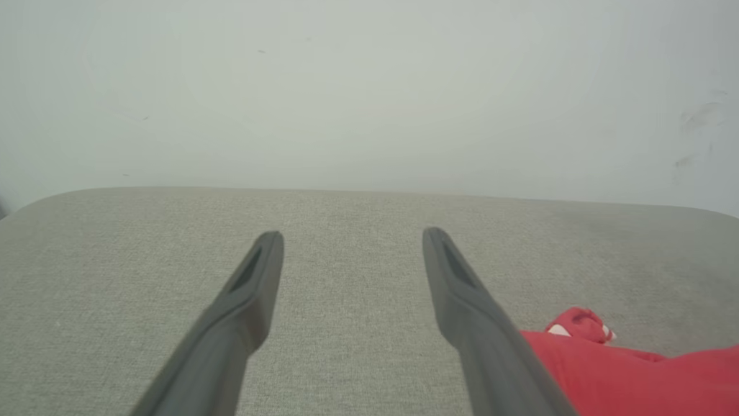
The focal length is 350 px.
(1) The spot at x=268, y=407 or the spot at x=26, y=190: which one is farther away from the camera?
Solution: spot at x=26, y=190
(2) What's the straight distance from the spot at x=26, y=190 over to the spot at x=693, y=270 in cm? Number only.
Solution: 110.6
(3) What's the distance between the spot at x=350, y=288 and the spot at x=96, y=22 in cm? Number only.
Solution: 59.8
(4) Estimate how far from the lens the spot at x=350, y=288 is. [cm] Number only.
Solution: 32.4
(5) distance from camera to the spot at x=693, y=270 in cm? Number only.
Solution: 39.0
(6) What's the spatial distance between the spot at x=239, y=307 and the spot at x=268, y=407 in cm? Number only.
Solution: 19.2
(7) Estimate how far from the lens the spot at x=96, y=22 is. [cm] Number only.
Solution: 54.9
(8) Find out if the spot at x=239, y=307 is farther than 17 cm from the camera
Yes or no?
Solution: No
